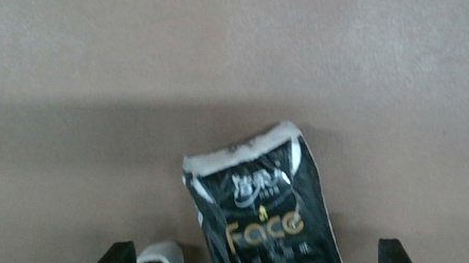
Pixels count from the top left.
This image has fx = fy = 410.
Give the depth of the black packet at (255,188) relative to the camera. No need to be exact.
Answer: 148 mm
Does the robot need to move its hand up or down, as its camera sees things, to point at the black packet at (255,188)?
Answer: up
